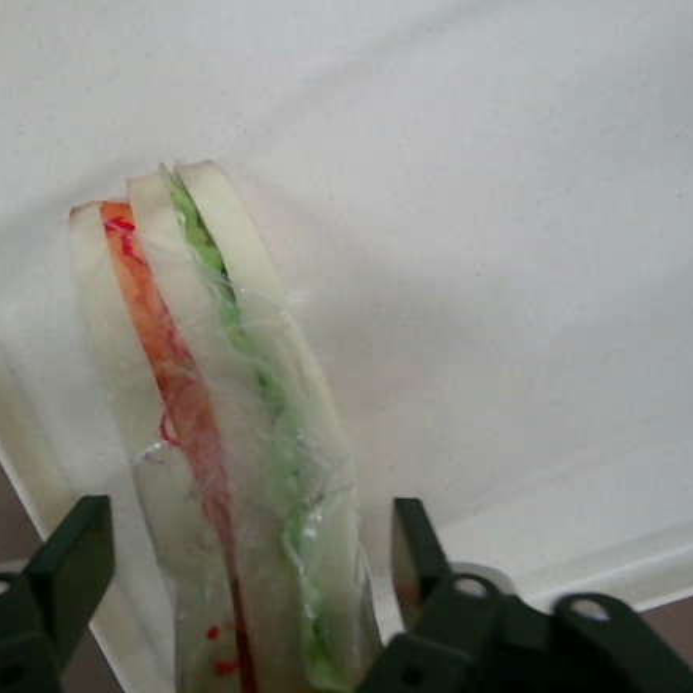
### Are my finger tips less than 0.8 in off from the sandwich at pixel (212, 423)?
No.

